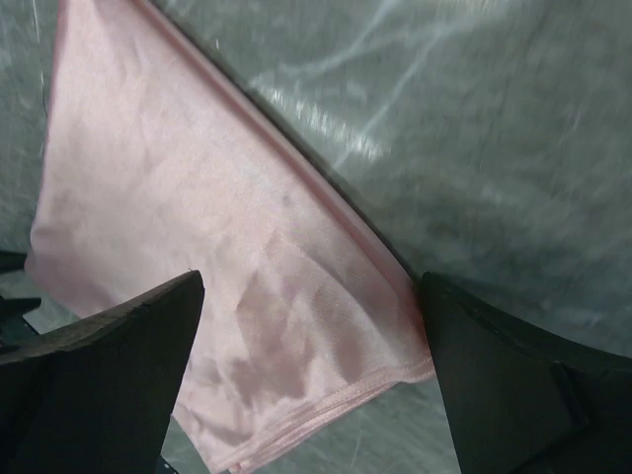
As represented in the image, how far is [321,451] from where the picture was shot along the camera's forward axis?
0.754 feet

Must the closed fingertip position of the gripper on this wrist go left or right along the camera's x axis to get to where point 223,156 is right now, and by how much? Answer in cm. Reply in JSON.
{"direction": "left", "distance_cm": 4.0}

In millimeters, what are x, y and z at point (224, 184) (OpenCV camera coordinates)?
(-46, -24, 180)

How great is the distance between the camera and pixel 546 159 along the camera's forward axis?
0.114 m

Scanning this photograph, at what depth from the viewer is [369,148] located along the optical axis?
0.142m

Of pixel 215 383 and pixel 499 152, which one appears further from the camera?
pixel 215 383

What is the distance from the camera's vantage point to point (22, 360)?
0.216 ft

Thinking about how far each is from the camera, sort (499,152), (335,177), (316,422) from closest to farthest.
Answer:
(499,152) → (335,177) → (316,422)

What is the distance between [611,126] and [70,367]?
0.141 m

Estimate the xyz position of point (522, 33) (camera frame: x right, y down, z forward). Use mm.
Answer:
(55, -55, 105)

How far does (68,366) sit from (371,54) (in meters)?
0.120

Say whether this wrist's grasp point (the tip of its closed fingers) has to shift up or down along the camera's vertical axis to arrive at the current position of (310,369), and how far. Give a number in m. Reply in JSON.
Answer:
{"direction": "down", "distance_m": 0.048}

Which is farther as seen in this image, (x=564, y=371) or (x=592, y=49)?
(x=592, y=49)

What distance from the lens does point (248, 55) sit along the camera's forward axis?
0.153 metres

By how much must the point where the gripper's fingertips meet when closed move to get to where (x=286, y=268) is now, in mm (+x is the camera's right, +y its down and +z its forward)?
(-11, -3, 29)

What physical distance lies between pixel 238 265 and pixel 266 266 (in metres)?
0.019

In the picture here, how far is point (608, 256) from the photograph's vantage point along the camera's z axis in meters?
0.115

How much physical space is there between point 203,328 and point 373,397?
0.108 m

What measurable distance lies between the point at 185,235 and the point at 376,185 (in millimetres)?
118

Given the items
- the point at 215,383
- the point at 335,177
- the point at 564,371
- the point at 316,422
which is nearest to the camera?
the point at 564,371

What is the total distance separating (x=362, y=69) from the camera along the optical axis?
13.2 centimetres

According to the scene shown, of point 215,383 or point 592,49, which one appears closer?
point 592,49

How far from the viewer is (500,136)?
0.118 meters

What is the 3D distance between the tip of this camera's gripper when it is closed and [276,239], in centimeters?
3.4

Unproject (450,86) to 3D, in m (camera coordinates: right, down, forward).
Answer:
(0.039, -0.046, 0.120)

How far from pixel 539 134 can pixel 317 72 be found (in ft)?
0.253

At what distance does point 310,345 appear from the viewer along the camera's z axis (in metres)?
0.186
